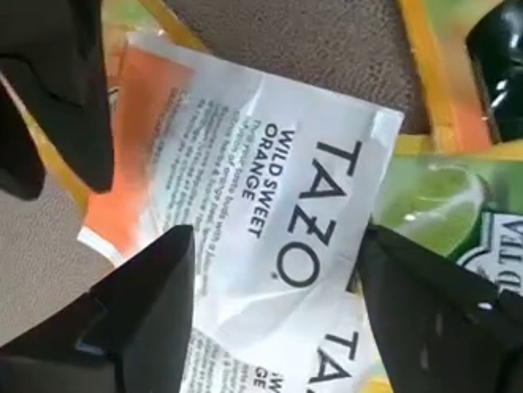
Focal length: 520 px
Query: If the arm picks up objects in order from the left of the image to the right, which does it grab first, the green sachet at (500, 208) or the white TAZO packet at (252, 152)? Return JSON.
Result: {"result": "the white TAZO packet"}
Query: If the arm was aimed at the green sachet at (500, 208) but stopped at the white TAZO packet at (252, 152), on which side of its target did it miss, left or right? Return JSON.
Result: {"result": "left"}
